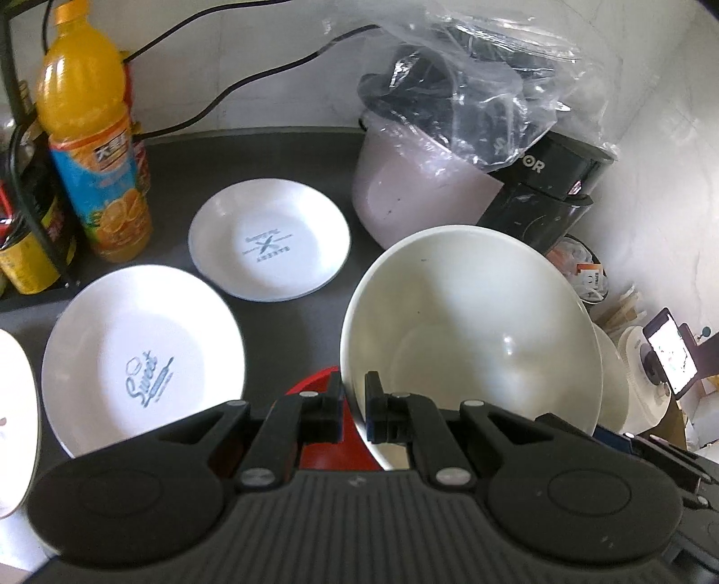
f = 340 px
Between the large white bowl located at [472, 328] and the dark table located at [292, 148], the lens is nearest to the large white bowl.
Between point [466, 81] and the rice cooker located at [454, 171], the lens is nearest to point [466, 81].
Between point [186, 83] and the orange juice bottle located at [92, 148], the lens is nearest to the orange juice bottle located at [92, 148].
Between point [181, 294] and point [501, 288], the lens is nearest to point [501, 288].
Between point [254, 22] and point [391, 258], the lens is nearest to point [391, 258].
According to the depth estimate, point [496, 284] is 191 mm from the camera.
